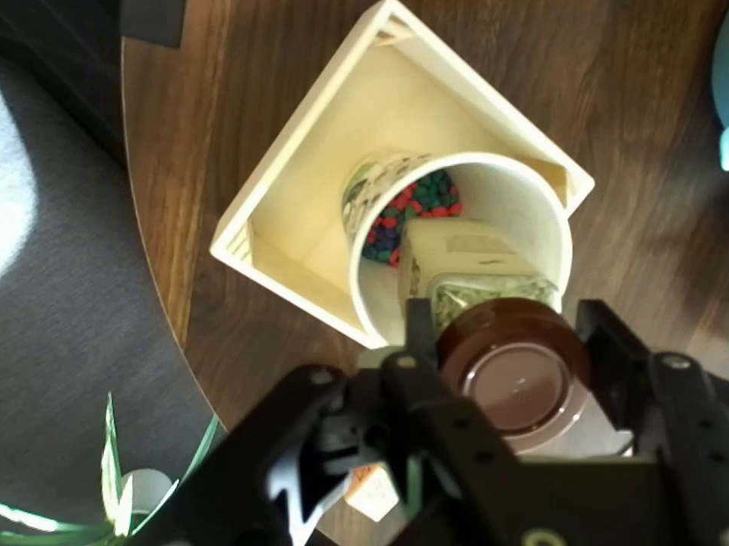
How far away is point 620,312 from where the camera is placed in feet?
1.214

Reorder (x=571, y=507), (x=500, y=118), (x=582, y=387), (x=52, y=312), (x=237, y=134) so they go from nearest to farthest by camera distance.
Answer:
1. (x=571, y=507)
2. (x=582, y=387)
3. (x=500, y=118)
4. (x=237, y=134)
5. (x=52, y=312)

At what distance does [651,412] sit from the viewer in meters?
0.102

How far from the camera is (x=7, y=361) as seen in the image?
934mm

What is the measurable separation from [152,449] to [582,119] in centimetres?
96.5

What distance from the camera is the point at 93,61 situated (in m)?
1.098

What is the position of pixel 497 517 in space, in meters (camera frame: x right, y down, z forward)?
(0.017, 0.032, 0.071)

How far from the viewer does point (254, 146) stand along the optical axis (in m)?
0.296

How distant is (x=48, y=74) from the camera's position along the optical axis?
1090 millimetres

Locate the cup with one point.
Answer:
(528, 202)

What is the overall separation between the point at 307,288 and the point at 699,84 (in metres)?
0.266

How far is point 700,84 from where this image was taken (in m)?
0.327

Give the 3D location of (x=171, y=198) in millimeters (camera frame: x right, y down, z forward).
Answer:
(-100, -39, 297)

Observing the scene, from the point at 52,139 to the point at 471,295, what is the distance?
954mm

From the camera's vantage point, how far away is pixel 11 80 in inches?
36.55

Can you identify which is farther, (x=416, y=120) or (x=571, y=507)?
(x=416, y=120)

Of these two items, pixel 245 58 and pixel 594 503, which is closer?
pixel 594 503

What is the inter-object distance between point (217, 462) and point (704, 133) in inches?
14.23
